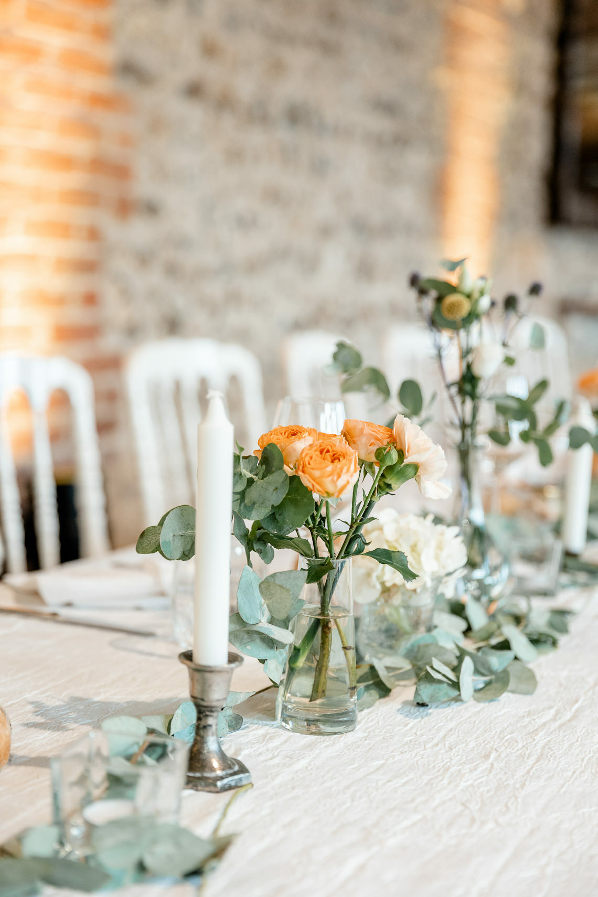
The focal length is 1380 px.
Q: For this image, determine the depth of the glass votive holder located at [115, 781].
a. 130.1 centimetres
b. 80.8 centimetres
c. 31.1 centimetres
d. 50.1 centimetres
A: b. 80.8 centimetres
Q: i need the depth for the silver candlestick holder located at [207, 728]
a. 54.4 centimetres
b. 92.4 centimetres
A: b. 92.4 centimetres
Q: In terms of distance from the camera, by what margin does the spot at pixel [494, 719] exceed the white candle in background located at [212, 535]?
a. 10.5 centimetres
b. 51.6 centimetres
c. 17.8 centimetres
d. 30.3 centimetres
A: c. 17.8 centimetres
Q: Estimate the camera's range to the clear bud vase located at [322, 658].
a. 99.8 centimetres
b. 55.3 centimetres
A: a. 99.8 centimetres
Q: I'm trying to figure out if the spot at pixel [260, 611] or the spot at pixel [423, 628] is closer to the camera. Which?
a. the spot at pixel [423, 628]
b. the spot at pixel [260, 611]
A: b. the spot at pixel [260, 611]
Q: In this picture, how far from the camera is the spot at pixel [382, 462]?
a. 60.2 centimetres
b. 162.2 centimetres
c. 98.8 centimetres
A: c. 98.8 centimetres
